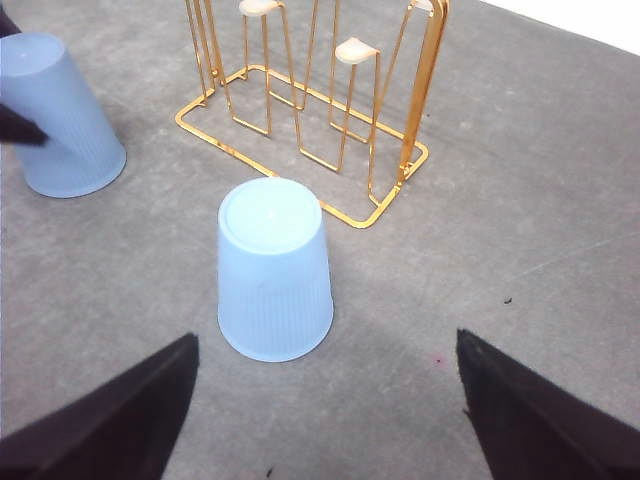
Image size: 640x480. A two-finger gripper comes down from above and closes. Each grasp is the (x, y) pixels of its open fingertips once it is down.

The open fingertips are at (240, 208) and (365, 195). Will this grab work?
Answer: No

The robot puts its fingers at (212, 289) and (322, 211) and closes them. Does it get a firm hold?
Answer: Yes

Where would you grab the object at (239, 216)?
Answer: [[200, 263], [341, 255]]

